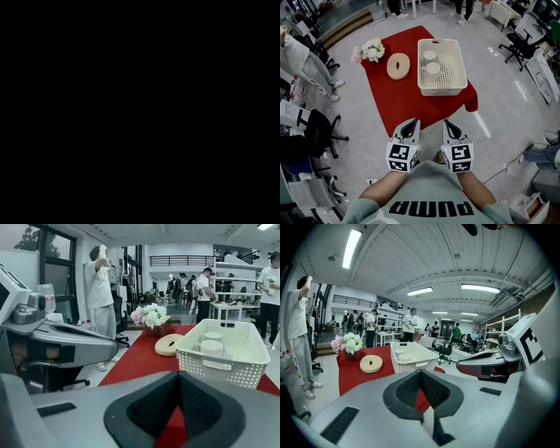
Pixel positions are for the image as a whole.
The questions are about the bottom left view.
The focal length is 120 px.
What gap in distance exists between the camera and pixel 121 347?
251.2cm

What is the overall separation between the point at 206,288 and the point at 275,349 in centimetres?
195.8

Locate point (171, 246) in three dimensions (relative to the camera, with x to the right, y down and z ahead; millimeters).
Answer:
(1198, -4124, 4342)

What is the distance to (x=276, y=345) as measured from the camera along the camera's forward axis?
1.338 m

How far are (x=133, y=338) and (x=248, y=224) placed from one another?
13.372 feet

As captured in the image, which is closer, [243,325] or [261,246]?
[243,325]

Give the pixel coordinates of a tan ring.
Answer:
(167,345)

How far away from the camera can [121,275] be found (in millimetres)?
3814

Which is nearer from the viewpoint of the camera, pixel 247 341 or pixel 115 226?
pixel 247 341

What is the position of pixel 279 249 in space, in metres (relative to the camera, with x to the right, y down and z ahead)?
(4.231, -2.713, 1.268)

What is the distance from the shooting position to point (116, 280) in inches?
139.08

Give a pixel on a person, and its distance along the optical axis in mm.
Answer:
[99, 305], 1632 mm

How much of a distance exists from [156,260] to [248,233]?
4044 mm

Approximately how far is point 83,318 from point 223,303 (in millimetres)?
3573

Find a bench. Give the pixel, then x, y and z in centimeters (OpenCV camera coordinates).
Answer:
(131, 362), at (-4.0, 11.8, 54.4)

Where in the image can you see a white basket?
(234, 357)

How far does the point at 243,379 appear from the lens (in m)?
0.212

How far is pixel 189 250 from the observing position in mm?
4108

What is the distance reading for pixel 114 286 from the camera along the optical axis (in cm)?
342.5

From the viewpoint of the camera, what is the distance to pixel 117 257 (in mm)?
4089

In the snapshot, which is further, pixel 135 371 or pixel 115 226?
pixel 115 226
